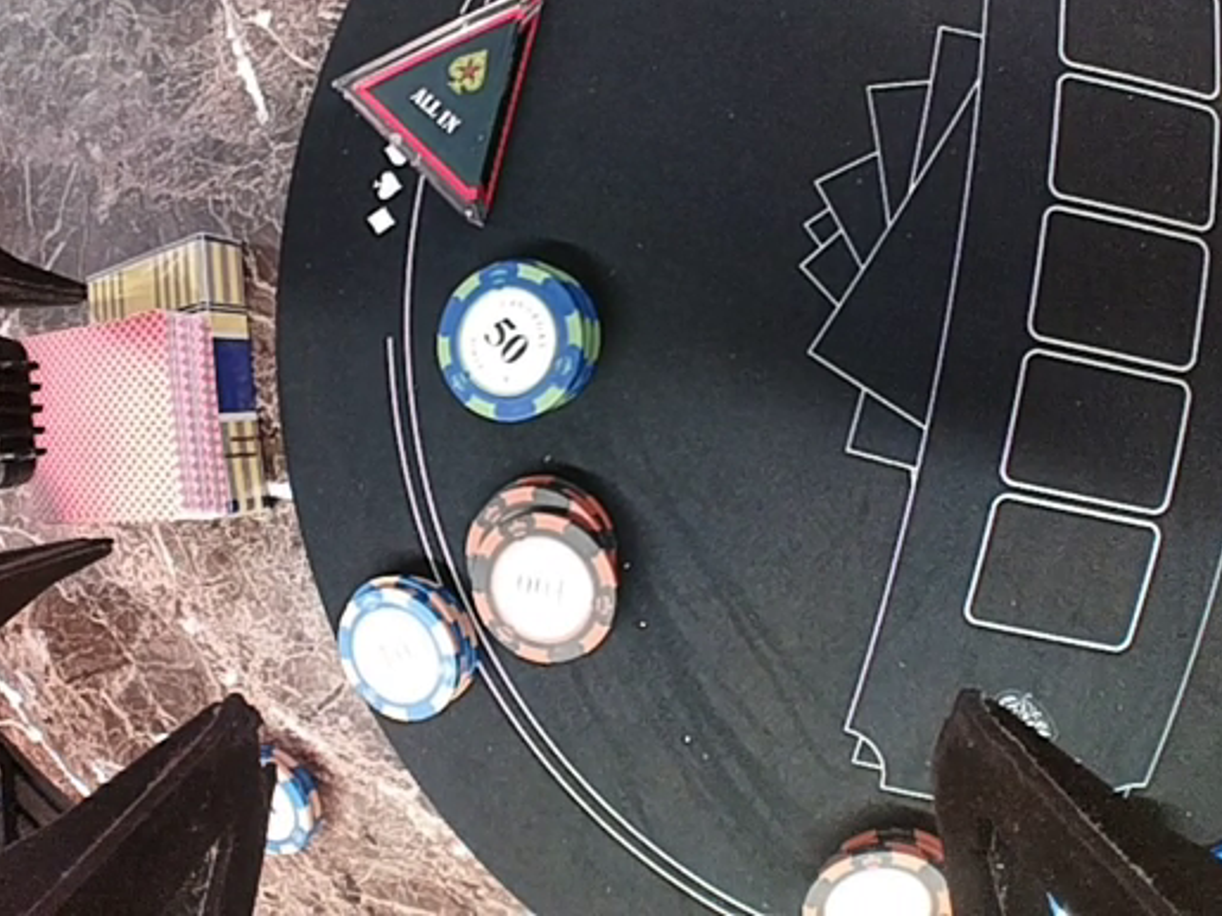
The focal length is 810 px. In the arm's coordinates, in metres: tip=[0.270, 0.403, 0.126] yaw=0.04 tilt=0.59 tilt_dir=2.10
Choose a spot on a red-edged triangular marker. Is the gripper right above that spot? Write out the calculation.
Red-edged triangular marker: pixel (440, 96)
Spot straight below the gripper: (734, 581)
Gap right in the picture ~ -0.080 m
Gap up in the picture ~ 0.133 m
Picture right, in the arm's axes = (cos(yaw), sin(yaw)) = (cos(0.04), sin(0.04)) = (0.999, 0.040)
Picture up, in the arm's axes = (-sin(yaw), cos(yaw)) = (-0.040, 0.999)
Move = gap right * picture right + gap up * picture up = -0.080 * (0.999, 0.040) + 0.133 * (-0.040, 0.999) = (-0.085, 0.130) m
Target = tip + move = (0.270, 0.403) + (-0.085, 0.130) = (0.185, 0.533) m
Distance to move = sqrt((-0.085)**2 + 0.130**2) = 0.155 m
Lined up (within 0.02 m)? 0.155 >= 0.02, so no
